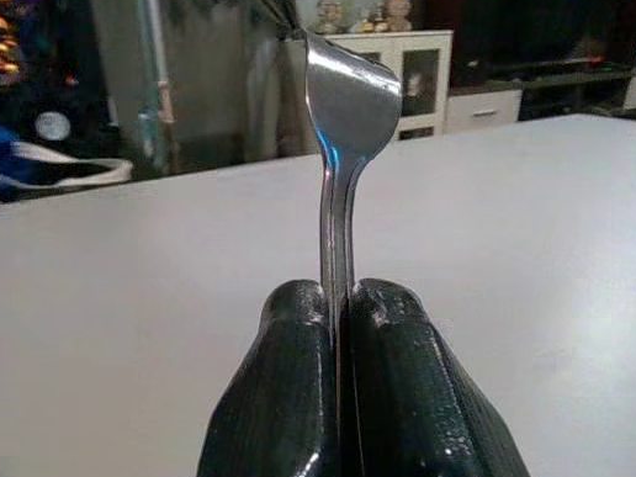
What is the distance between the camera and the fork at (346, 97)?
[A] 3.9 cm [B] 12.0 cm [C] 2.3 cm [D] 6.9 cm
[B]
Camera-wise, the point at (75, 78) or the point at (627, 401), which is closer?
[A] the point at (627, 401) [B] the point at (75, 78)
[A]
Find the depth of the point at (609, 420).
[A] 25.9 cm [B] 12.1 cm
[A]
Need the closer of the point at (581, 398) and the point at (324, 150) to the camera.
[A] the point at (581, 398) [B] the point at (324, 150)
[B]
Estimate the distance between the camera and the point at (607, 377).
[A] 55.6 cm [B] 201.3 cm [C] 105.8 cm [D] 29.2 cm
[D]
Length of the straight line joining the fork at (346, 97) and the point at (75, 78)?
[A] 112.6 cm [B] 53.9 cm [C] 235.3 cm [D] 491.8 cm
[A]
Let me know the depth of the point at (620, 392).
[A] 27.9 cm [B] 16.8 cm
[A]
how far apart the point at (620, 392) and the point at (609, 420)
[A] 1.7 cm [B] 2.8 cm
[B]
